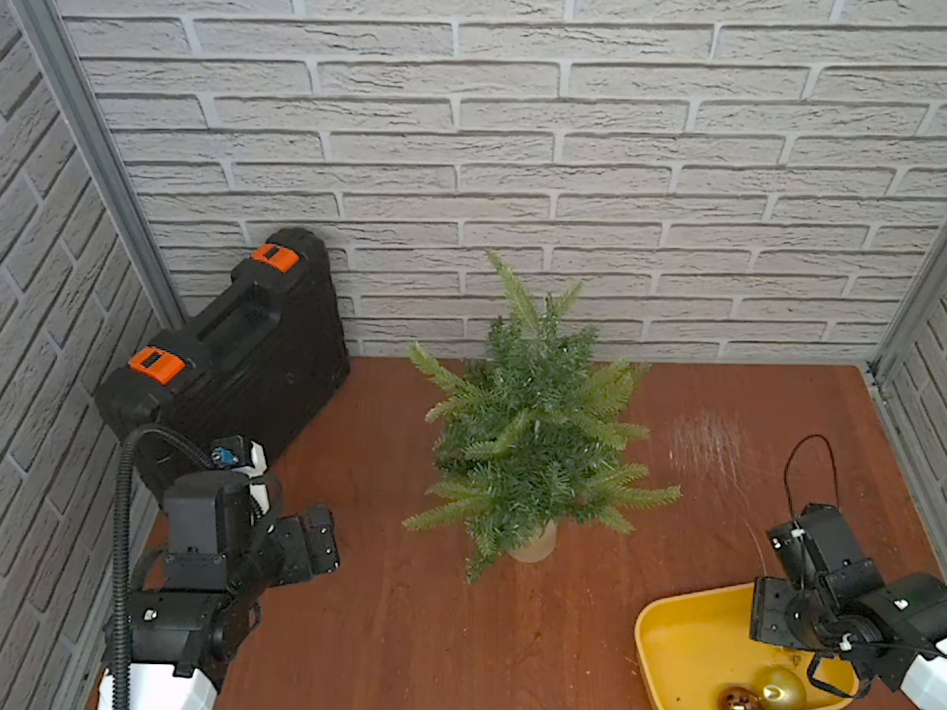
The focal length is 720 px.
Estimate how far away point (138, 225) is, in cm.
103.5
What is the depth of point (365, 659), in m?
0.909
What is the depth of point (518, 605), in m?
0.956
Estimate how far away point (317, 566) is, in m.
0.694
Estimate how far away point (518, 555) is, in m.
0.991
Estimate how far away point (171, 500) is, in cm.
55.0
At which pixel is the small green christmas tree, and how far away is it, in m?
(523, 443), 0.828 m
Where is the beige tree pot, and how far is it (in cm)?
(544, 544), 97.0 cm
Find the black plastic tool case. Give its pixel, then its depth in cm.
(254, 359), 93.5 cm
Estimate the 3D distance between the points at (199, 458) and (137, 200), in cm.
58.1
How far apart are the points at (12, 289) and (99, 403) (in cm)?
15.8
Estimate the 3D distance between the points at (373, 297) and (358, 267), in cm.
6.3
